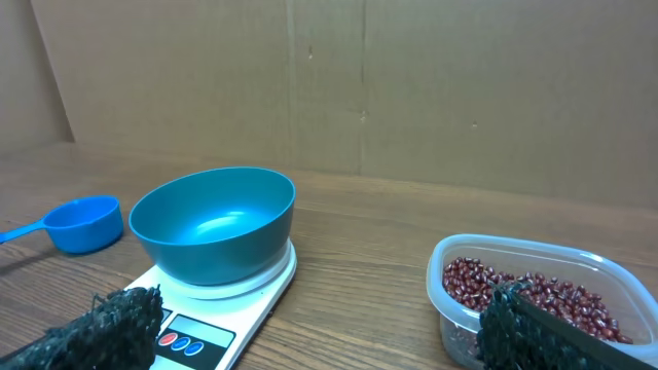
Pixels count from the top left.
> How far ahead along the tool axis is the small blue scoop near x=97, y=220 from the TCP?
That'd be 297 millimeters.
> Which way, and how far, should the hand shift sideways to be centered on the bowl near x=209, y=222?
Should be 149 millimeters to the left.
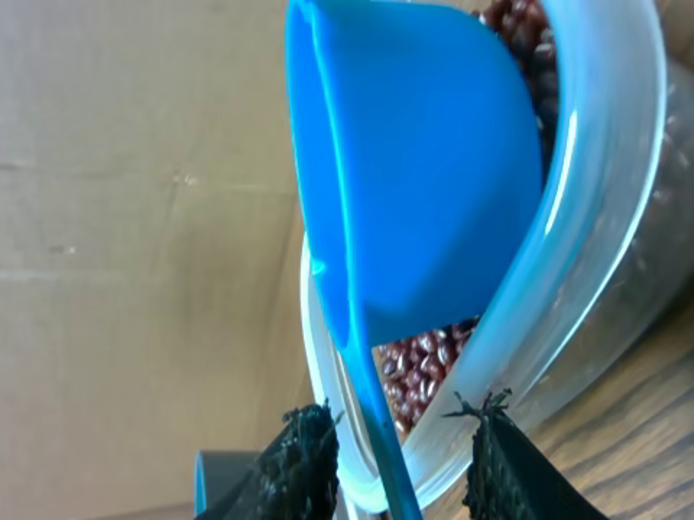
> How far ahead along the tool axis is the blue scoop from the TCP?
That'd be 21 millimeters.
